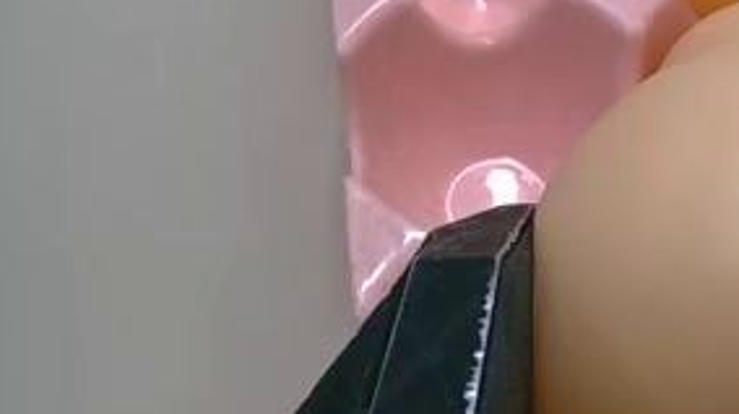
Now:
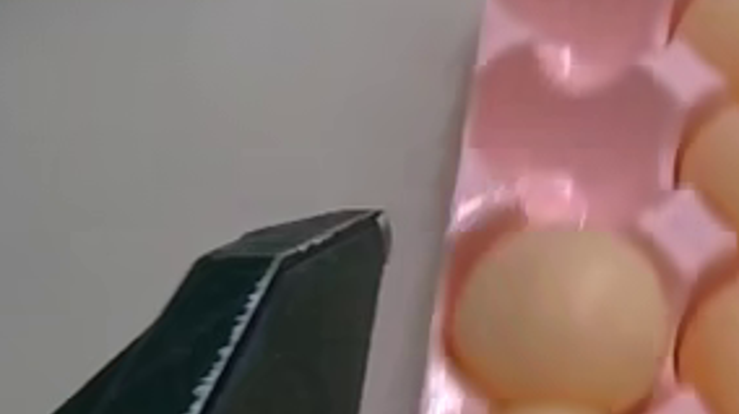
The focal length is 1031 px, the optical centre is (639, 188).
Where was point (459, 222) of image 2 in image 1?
[348, 35]
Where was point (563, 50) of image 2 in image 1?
out of view
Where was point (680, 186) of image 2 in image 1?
out of view
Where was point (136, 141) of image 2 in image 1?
out of view
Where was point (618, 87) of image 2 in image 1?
out of view
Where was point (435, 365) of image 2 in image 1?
[359, 199]
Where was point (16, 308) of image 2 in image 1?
out of view
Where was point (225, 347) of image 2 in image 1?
on the gripper
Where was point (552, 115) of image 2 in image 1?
out of view
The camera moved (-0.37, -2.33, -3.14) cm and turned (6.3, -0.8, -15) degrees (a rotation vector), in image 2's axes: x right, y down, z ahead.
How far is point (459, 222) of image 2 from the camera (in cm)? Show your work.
Match in image 1: (348, 35)
Lens distortion: small
Corrected for the turn = (348, 35) rotated by (-6.3, 0.8, 15) degrees = (401, 82)
Disparity in y = 82 - 222 = -140 px
Pixels from centre = 82 - 188 = -106 px
Depth = (focal length * move down - pixels from centre * move ahead) / disparity = (1031 * (-2.33) - (-106) * (-3.14)) / (-140) = (-2402.23 - 332.84) / (-140) = -2735.07 / (-140) = 19.5 cm
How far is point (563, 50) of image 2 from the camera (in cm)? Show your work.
Match in image 1: out of view, so can't triangulate
Depth by eye: about 26.0 cm
